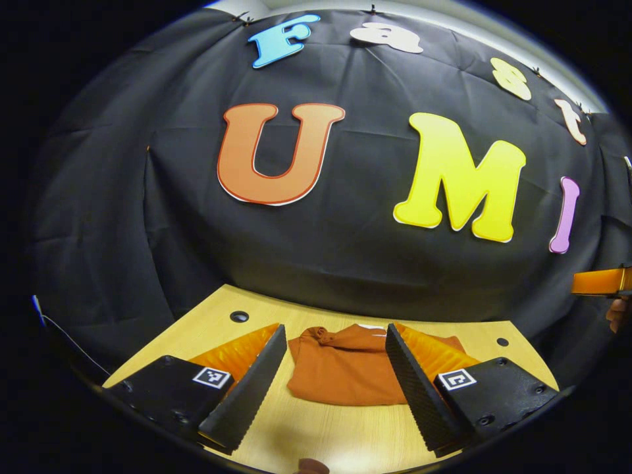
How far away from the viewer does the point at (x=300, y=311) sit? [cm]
approx. 65.9 cm
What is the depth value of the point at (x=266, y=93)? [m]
approx. 0.467 m
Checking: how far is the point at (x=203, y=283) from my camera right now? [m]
approx. 0.677 m
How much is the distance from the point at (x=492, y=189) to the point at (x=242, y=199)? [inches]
approx. 25.9 in
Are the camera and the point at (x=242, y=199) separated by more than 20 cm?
yep
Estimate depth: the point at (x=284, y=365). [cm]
approx. 41.7 cm
